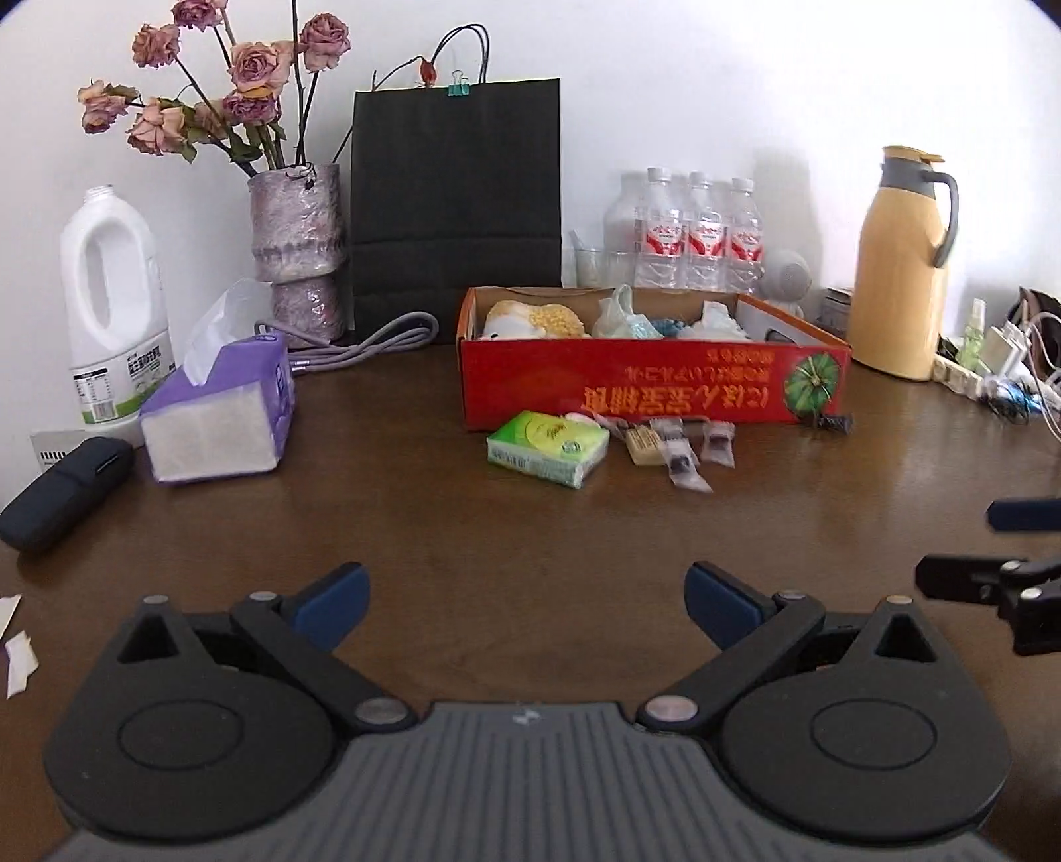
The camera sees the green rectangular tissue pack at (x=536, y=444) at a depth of 30.4 centimetres.
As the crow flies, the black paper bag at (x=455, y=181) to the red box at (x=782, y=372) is 40.8 centimetres.
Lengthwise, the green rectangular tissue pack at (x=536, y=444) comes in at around 6.8 centimetres.
